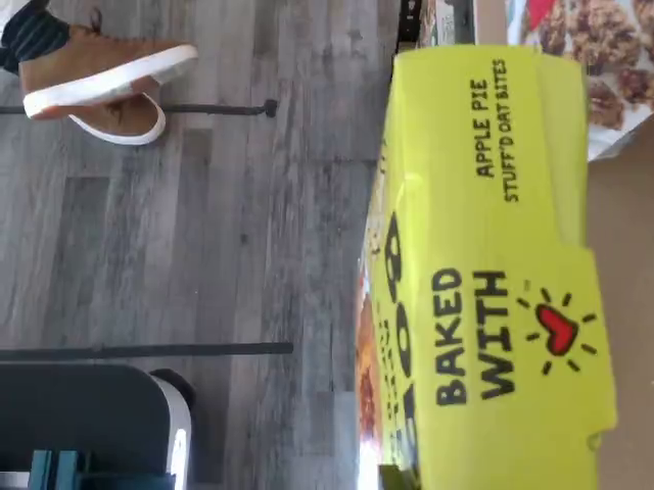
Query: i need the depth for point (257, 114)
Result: 118.6 cm
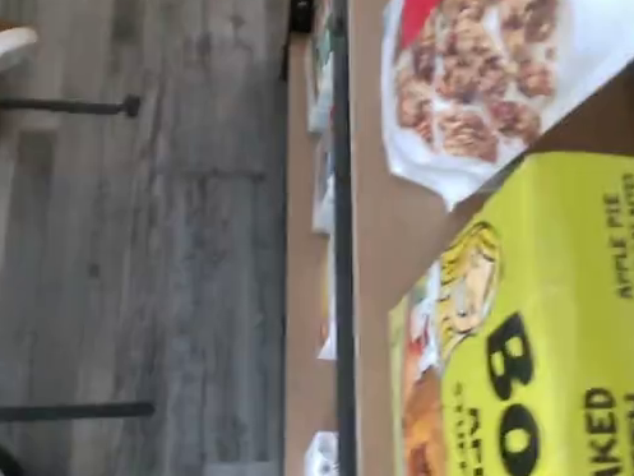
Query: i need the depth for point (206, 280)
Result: 109.8 cm
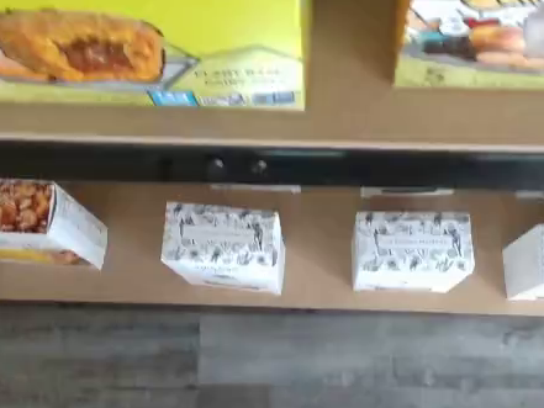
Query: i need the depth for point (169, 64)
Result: 28.9 cm
